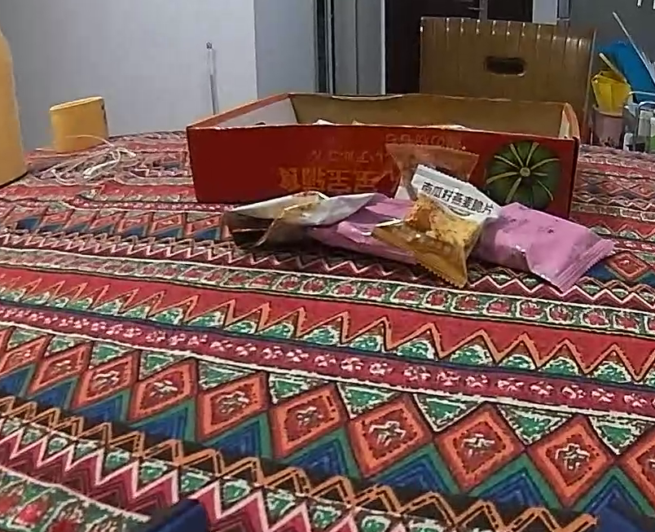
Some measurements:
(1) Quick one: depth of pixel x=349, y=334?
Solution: 307 millimeters.
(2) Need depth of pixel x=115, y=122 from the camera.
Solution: 3327 millimeters.
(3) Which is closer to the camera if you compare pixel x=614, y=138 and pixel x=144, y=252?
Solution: Pixel x=144, y=252.
